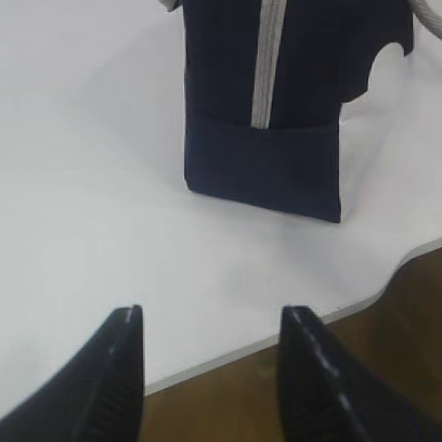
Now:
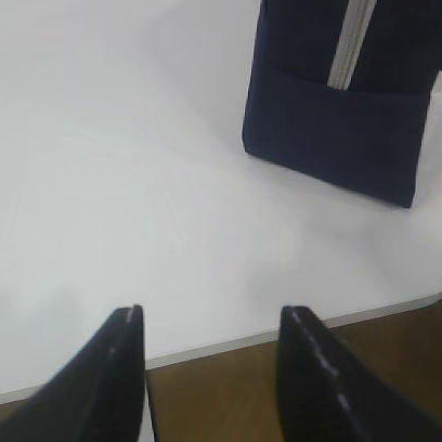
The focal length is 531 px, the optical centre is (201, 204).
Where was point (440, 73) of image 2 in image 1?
[343, 104]
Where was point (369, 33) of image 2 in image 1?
[278, 79]
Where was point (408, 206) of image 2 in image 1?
[338, 221]
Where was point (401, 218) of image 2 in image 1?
[334, 232]
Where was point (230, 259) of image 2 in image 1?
[188, 291]
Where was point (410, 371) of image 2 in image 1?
[378, 373]
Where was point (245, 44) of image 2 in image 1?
[177, 92]
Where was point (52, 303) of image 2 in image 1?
[26, 357]
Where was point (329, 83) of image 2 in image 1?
[253, 124]
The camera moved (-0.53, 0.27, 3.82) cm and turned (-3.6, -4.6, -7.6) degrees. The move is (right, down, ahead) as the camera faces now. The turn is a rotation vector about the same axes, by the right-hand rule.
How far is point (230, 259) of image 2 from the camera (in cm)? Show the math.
Same point in image 1: (188, 291)
Lens distortion: small
Corrected for the turn = (188, 291) rotated by (3.6, 4.6, 7.6) degrees = (221, 258)
Disparity in x = 221 − 230 = -9 px, too small to triangulate
Depth by eye ≈ 39.9 cm
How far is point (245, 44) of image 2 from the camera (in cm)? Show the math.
Same point in image 1: (177, 92)
Lens distortion: small
Corrected for the turn = (177, 92) rotated by (3.6, 4.6, 7.6) degrees = (237, 57)
Disparity in y = 57 − 44 = 13 px
Pixels from centre = 57 − 204 = -147 px
Depth = (focal length × move down − pixels from centre × move ahead) / disparity = (531 × 0.27 − (-147) × 3.82) / 13 = (143.37 − (-561.54)) / 13 = 704.91 / 13 = 54.2 cm
